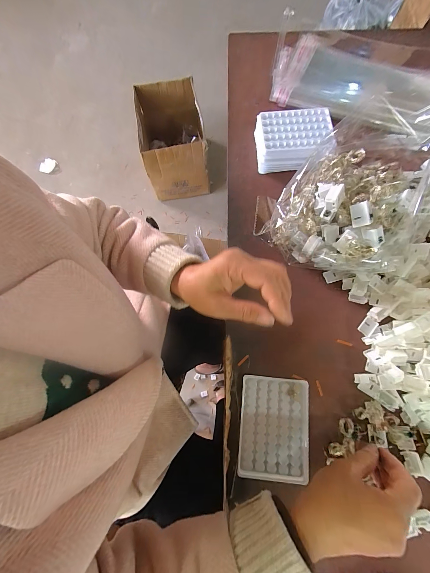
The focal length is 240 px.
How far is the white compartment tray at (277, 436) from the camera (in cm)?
34.1
